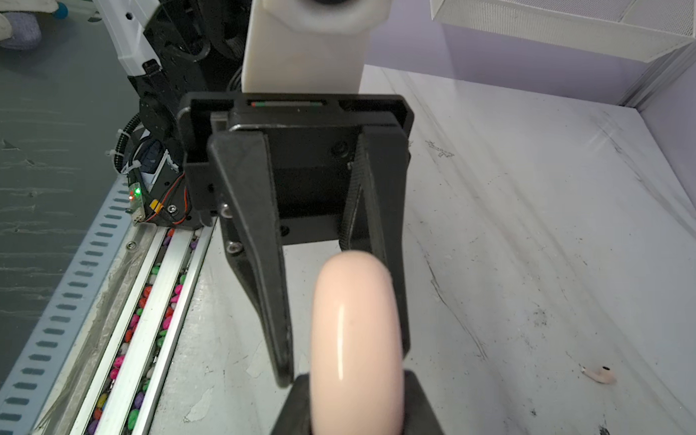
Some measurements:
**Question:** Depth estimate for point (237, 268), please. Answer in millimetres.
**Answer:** That's 144 mm.

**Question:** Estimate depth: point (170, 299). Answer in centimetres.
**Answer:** Roughly 36.1 cm.

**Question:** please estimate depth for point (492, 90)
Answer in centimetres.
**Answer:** Looks like 61.1 cm.

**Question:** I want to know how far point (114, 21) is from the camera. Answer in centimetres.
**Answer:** Around 28.8 cm.

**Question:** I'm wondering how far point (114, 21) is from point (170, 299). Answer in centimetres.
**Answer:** My estimate is 25.1 cm.

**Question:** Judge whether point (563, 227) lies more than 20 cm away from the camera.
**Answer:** yes

